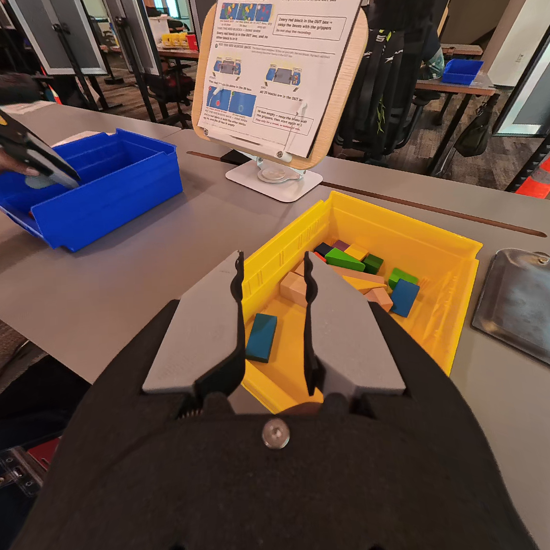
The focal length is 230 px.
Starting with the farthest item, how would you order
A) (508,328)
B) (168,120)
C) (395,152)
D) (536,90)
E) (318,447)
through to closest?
(168,120) > (395,152) > (536,90) > (508,328) > (318,447)

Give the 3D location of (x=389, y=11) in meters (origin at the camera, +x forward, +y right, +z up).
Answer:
(1.259, 0.626, 1.438)

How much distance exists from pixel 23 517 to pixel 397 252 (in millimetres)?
541

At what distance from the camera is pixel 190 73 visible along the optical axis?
3.878m

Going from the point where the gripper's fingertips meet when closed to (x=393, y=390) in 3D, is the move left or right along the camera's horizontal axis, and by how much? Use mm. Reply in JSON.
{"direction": "right", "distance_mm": 32}

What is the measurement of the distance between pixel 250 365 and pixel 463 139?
2379mm

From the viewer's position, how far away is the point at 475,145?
172.1 centimetres

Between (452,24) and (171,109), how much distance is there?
574.5cm

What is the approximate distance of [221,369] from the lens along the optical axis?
6.7 cm

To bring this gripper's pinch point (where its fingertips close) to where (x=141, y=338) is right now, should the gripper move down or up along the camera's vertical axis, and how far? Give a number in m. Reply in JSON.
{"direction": "down", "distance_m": 0.035}

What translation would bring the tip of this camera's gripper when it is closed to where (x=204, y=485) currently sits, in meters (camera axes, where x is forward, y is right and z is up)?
(-0.110, -0.013, -0.053)

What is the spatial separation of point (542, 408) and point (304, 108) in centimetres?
52.6

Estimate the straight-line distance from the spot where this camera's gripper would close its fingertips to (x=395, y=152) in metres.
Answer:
3.060

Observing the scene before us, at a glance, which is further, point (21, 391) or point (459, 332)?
point (21, 391)

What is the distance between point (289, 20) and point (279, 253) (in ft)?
1.325

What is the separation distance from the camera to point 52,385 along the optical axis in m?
0.412

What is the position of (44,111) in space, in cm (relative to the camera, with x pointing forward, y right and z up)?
(100.6, -100.6, 71.5)

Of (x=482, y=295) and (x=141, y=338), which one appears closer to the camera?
(x=141, y=338)

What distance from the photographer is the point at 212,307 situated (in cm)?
8.9

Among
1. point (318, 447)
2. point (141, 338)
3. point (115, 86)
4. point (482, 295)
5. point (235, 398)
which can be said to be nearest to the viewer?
point (318, 447)

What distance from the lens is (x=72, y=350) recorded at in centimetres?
30.2

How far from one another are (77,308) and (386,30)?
1858 mm

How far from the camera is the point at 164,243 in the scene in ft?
1.444

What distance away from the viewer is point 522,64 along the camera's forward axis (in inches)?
159.08

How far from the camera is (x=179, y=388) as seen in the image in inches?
2.45

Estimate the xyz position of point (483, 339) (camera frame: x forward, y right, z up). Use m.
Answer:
(0.313, 0.283, -0.087)

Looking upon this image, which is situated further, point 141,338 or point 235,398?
point 235,398
